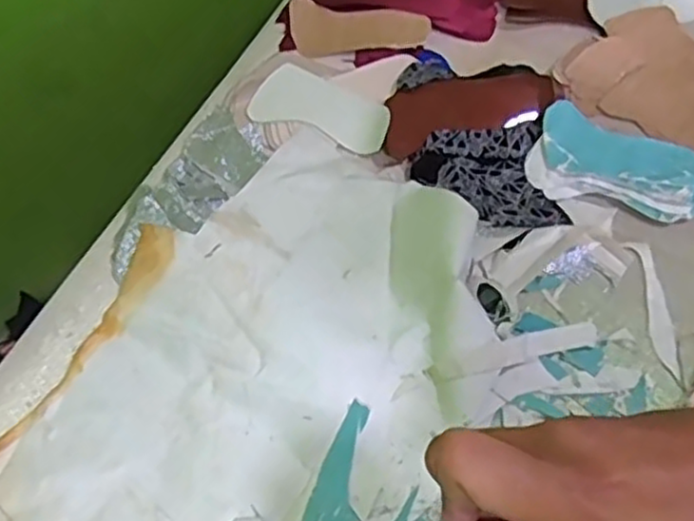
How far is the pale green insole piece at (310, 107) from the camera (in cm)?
82.0
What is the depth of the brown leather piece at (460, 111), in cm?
82.6
